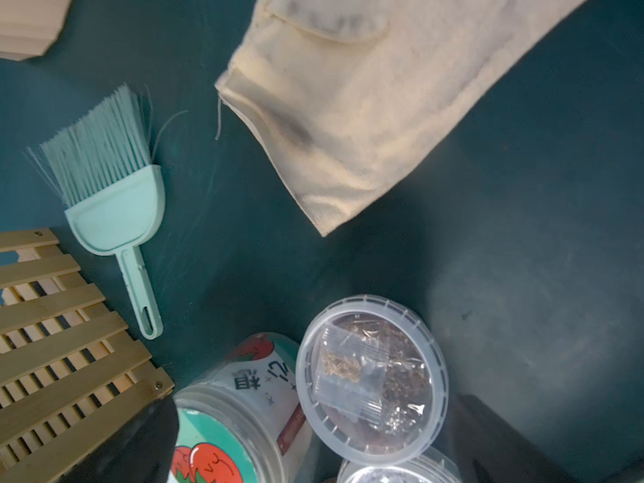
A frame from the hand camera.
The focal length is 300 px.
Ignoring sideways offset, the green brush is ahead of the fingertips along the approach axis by 0.213m.
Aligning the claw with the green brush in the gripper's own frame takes 0.198m left and 0.033m up.
